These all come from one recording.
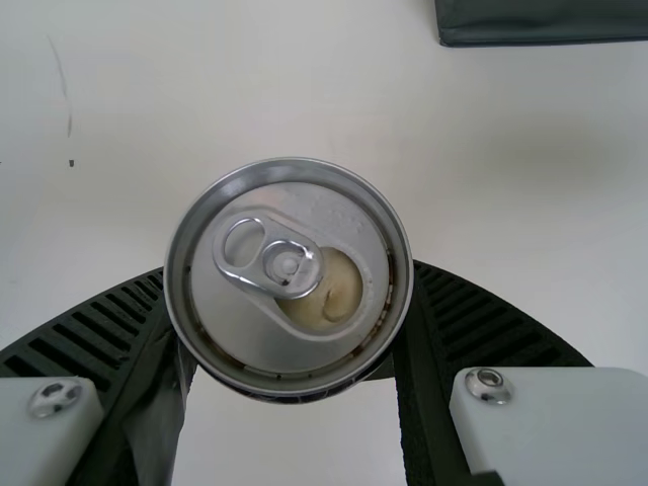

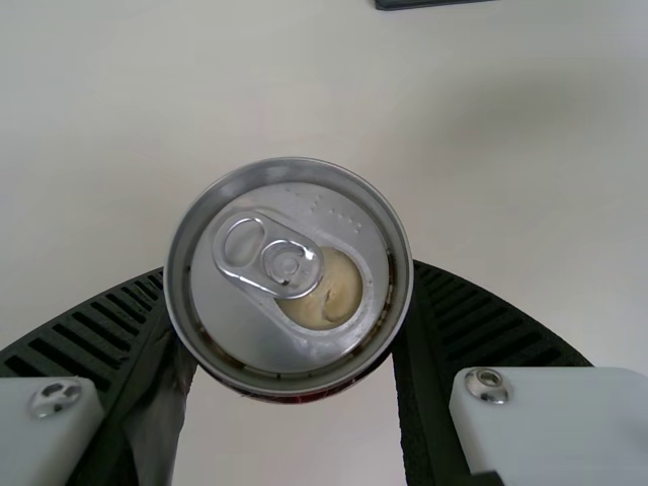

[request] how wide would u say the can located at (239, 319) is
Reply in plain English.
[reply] A grasp on the can located at (239, 319) requires a jaw opening of about 6.2cm.
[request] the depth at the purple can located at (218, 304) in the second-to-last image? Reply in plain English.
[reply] The purple can located at (218, 304) in the second-to-last image appears at a camera distance of 10.1cm.
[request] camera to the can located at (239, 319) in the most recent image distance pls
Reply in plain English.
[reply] Measured from the camera, the can located at (239, 319) in the most recent image is 9.9cm away.
